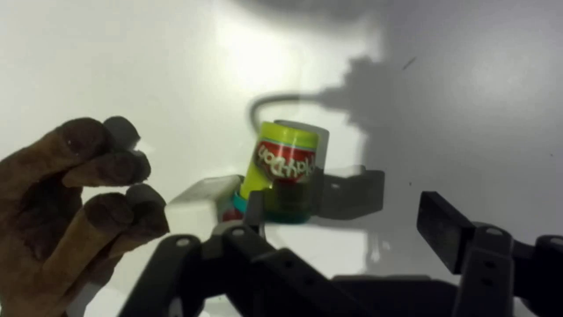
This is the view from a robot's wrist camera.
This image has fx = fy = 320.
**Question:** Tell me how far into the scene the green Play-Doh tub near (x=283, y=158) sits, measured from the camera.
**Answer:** I'd estimate 183mm.

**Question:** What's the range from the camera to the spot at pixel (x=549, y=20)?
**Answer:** Its depth is about 182mm.

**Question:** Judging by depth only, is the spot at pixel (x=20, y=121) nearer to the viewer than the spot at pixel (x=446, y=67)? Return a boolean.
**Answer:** false

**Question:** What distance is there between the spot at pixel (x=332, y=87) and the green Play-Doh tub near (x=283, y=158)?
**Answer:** It's about 62mm.

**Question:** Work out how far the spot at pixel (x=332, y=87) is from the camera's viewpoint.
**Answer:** 210mm.

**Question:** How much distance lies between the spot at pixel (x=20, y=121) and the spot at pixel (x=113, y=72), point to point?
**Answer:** roughly 91mm

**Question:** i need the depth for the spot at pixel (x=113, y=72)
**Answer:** I'd estimate 229mm.

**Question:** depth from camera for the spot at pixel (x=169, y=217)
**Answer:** That's 190mm.

